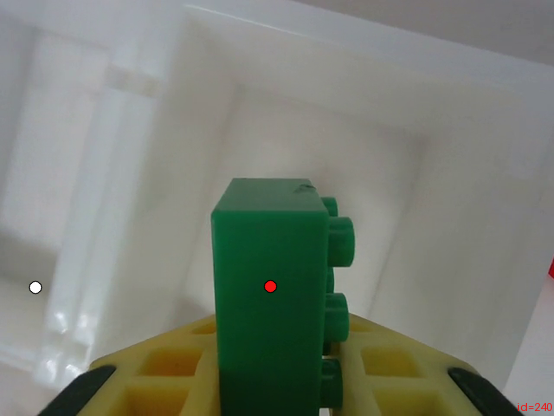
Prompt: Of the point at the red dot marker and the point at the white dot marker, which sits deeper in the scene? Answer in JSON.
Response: {"result": "point at the white dot marker"}

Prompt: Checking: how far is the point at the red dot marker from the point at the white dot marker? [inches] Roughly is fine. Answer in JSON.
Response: {"result_in": 8}

